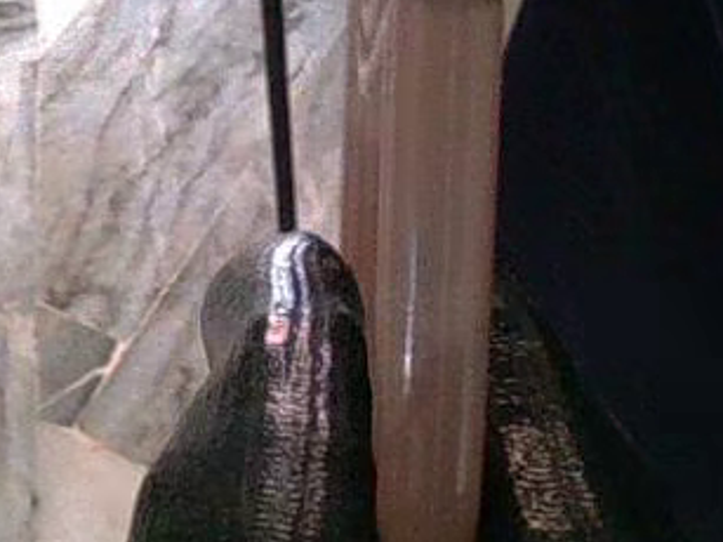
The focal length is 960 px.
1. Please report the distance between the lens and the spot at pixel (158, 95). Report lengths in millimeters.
1042 mm.
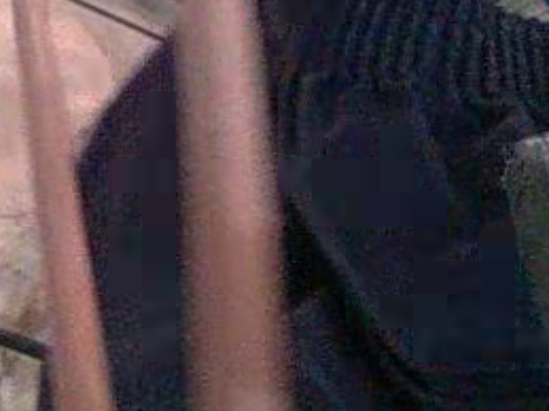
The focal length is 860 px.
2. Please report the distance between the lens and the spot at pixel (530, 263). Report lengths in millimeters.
105 mm.
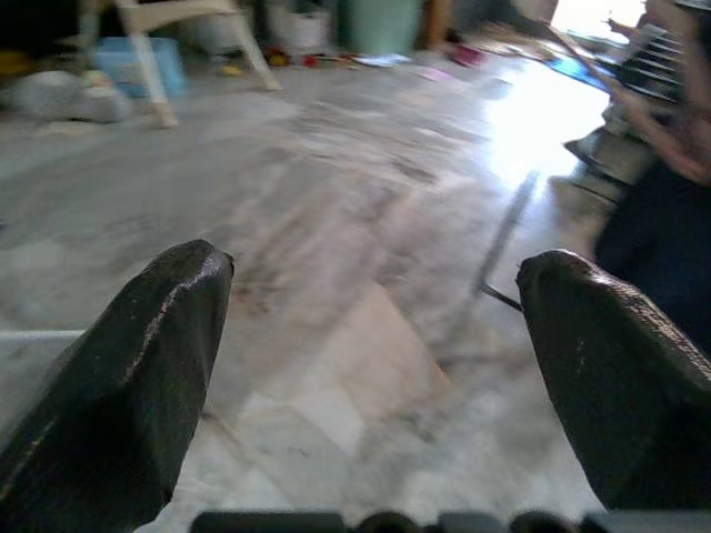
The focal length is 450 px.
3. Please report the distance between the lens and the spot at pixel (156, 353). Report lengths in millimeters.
63 mm.
